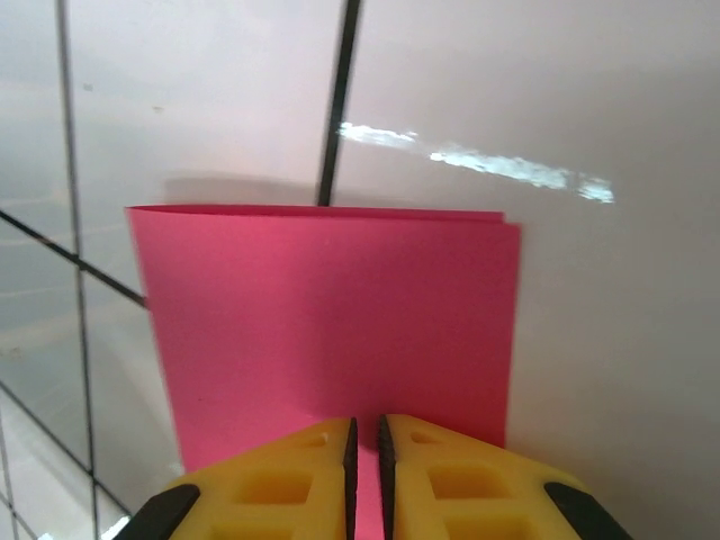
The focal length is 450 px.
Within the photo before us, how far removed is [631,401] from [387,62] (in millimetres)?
67

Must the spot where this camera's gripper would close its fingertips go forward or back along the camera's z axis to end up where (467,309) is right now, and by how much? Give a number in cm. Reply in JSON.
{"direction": "back", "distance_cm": 1.7}

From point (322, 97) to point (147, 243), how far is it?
0.061 meters

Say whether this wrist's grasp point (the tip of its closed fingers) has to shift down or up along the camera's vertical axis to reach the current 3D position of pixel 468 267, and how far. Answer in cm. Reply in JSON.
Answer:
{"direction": "up", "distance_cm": 3.6}

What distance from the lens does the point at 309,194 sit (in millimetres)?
91

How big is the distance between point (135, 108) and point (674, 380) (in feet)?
0.429

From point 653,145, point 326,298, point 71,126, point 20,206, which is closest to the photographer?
point 653,145

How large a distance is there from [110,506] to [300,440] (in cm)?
16.0

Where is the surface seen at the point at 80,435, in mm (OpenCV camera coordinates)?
(-119, 69, 187)

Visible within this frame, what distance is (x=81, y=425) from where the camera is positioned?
18.4 cm

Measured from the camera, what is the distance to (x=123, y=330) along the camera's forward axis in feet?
0.480

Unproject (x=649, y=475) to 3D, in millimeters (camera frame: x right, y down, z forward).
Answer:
(45, 31, 68)

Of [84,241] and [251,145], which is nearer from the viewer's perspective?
[251,145]

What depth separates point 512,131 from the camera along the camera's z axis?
67mm

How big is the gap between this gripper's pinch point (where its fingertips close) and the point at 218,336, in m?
0.045

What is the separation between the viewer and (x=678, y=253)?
0.194ft

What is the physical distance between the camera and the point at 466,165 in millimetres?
72

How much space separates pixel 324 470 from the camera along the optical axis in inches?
2.64

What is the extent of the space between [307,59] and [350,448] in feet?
0.236

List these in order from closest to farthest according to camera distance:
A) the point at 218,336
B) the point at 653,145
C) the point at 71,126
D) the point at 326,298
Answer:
the point at 653,145, the point at 326,298, the point at 218,336, the point at 71,126

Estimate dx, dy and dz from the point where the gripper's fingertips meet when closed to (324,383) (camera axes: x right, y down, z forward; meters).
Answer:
(-0.010, -0.011, 0.002)

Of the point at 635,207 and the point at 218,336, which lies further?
the point at 218,336

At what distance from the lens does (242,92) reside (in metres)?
0.095

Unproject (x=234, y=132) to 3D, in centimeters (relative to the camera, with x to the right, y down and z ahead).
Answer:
(-2.8, -3.2, 9.9)

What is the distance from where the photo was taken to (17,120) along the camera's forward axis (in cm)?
15.4

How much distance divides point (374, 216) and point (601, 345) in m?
0.042

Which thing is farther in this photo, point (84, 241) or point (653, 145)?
point (84, 241)
